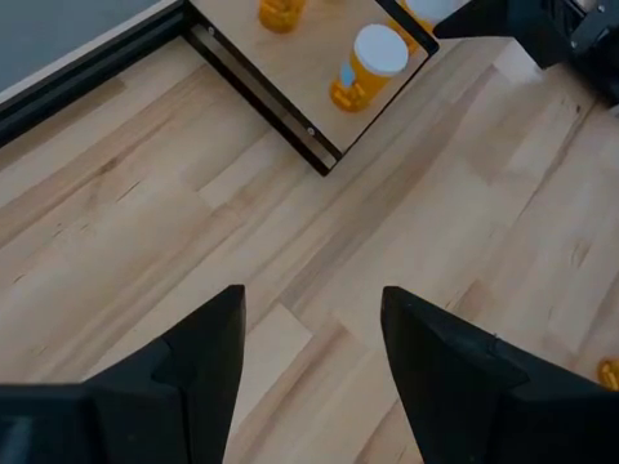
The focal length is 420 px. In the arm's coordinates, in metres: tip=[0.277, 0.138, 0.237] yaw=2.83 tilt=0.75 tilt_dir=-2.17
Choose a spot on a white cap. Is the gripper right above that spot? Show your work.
White cap: pixel (381, 50)
Going straight down, the gripper lands at: (215, 368)
Error right in the image ≈ 0.102 m
Error up in the image ≈ 0.234 m
Image right, in the arm's axes = (cos(yaw), sin(yaw)) = (cos(2.83), sin(2.83)) = (-0.952, 0.307)
Image up, in the arm's axes = (-sin(yaw), cos(yaw)) = (-0.307, -0.952)
Move = error right × image right + error up × image up = 0.102 × (-0.952, 0.307) + 0.234 × (-0.307, -0.952) = (-0.169, -0.191) m
New position = tip + move = (0.277, 0.138) + (-0.169, -0.191) = (0.108, -0.053) m
Length of the move = √((-0.169)² + (-0.191)²) = 0.255 m
Lined up (within 0.02 m)? 0.255 ≥ 0.02, so no
